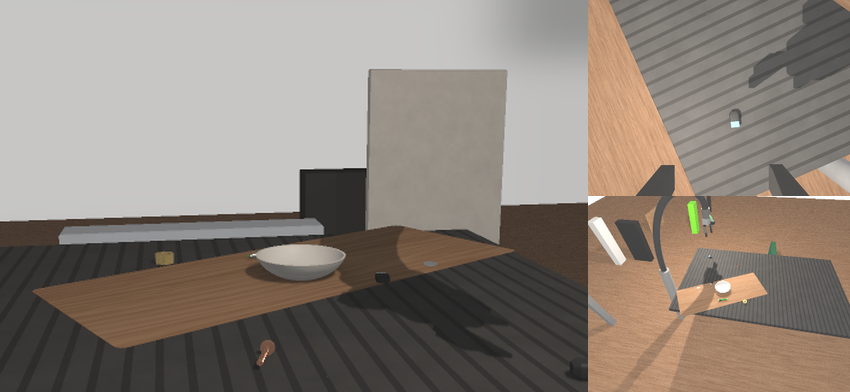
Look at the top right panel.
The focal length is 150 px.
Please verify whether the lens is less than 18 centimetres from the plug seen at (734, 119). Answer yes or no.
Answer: no
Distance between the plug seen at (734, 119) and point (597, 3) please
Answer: 145.4 centimetres
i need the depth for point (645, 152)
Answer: 110.6 centimetres
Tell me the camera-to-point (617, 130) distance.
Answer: 111.9 centimetres
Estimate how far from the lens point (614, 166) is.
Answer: 111.7 centimetres
